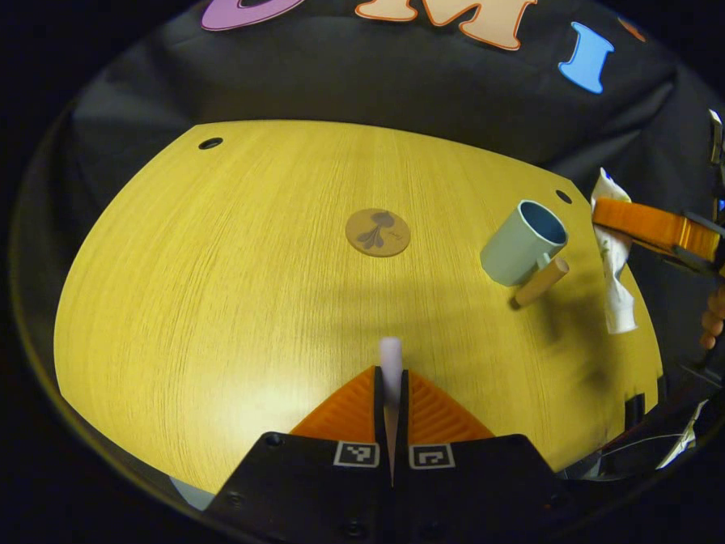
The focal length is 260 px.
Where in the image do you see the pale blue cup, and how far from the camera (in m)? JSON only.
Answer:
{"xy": [523, 244], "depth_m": 0.209}

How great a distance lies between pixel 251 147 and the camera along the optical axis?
35.4 cm

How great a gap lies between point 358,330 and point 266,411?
0.360 ft

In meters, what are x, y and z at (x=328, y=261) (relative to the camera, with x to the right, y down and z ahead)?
(-0.034, -0.011, 0.253)

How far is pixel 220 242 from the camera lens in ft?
0.807

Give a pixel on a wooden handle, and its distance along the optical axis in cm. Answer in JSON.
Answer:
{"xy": [540, 282], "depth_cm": 19.5}

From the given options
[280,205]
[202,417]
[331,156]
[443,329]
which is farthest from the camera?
[331,156]

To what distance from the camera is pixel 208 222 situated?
0.849 feet

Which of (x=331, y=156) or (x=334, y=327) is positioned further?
(x=331, y=156)

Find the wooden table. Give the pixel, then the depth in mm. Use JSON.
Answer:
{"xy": [218, 297], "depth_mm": 211}

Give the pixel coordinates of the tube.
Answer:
(614,257)

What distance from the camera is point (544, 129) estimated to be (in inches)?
14.46

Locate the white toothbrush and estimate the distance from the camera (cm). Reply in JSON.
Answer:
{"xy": [389, 354], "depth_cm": 13.7}

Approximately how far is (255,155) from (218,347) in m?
0.321

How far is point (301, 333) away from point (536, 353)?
23.5 cm

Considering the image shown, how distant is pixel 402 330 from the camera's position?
0.218 meters

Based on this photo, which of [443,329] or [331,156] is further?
[331,156]

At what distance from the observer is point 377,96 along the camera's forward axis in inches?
14.09

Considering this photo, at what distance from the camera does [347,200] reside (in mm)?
310

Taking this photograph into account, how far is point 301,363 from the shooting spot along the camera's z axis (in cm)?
19.0

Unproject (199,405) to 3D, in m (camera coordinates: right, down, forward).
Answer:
(-0.137, 0.120, 0.152)

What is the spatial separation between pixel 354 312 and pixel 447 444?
0.165 metres

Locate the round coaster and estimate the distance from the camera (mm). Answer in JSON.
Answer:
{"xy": [377, 231], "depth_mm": 280}
